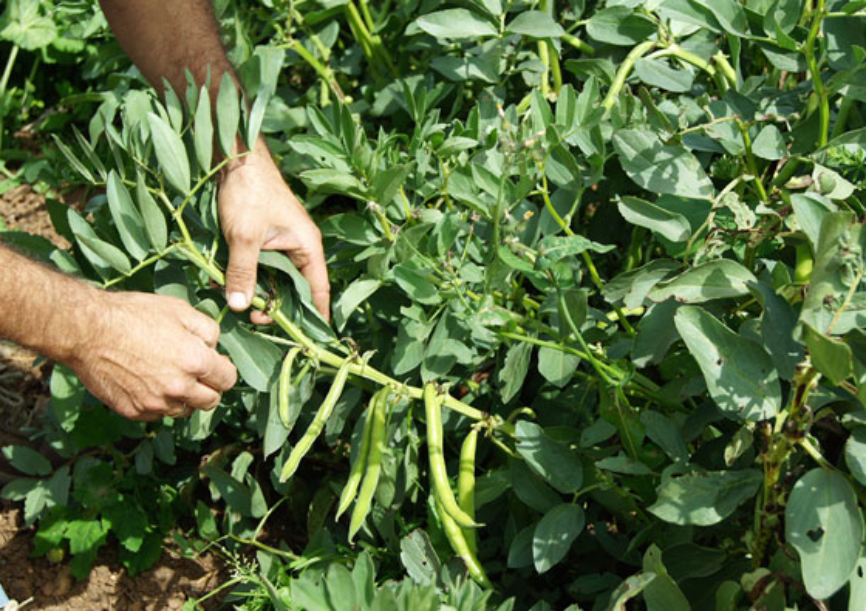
Which sits further from the lens, the green bean pod located at x=371, y=461 or the leaf located at x=825, y=529?
Answer:
the green bean pod
